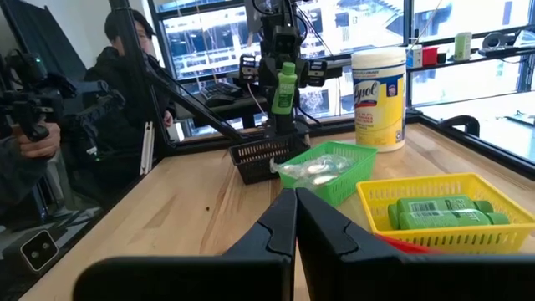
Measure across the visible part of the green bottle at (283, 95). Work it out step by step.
Real size ≈ 9.9 cm
Edges: (280, 114), (290, 63)
Size in pixels = √((290 − 280)² + (114 − 63)²) = 52 px
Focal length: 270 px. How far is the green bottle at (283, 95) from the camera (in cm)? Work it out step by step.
Distance = focal length × real size / size in pixels = 270 × 9.9 / 52 = 51.4 cm
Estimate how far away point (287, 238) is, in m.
0.07
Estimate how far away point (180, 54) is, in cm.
353.7
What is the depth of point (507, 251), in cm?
27.3
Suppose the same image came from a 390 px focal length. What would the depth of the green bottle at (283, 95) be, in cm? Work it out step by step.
Distance = focal length × real size / size in pixels = 390 × 9.9 / 52 = 74.2 cm
